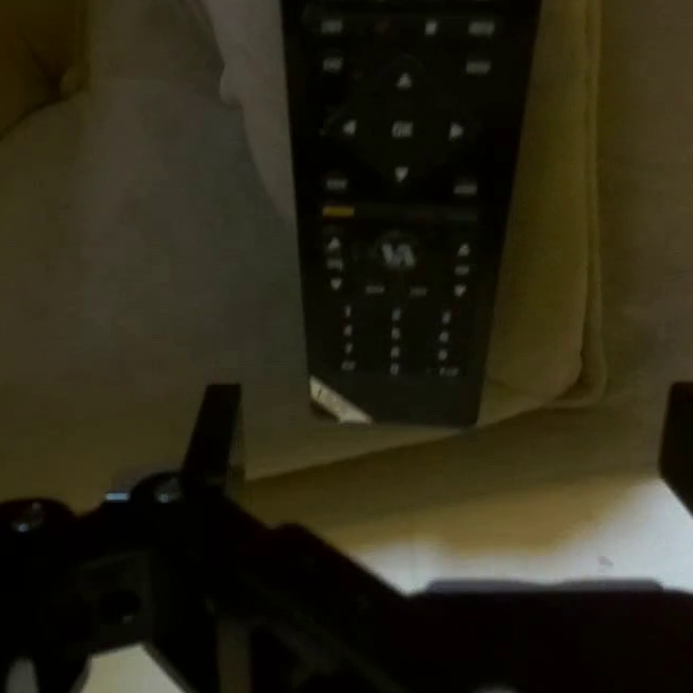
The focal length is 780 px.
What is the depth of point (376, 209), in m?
0.198
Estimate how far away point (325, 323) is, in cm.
22.8
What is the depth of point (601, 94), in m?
0.240
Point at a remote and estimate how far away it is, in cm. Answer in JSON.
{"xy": [407, 179], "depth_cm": 19.1}
